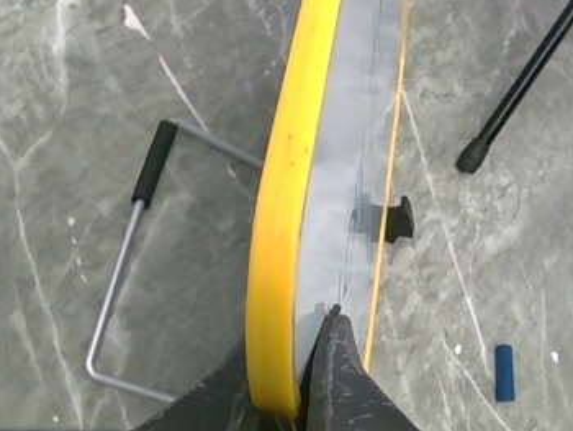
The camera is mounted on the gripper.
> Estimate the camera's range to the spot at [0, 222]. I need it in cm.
30.6 cm
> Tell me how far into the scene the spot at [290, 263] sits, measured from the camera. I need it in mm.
92 mm
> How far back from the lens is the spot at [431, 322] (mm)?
427 mm
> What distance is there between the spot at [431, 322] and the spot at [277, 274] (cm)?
35.5 cm
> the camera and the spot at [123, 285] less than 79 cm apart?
yes
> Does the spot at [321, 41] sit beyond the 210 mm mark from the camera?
no
